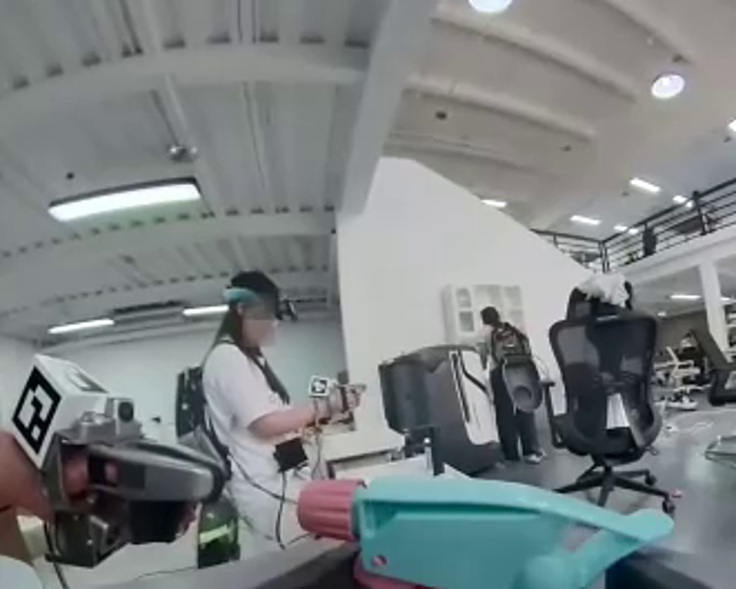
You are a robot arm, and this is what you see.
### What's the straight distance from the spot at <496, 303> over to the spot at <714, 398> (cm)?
261.6 centimeters or so.

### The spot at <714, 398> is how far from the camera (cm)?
The depth is 145.6 centimeters.

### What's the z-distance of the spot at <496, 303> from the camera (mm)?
Somewhere near 3858 millimeters.

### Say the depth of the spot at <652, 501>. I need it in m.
Maybe 1.130 meters.

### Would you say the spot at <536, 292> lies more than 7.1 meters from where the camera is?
no

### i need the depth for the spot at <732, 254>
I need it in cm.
360.5 centimeters from the camera.

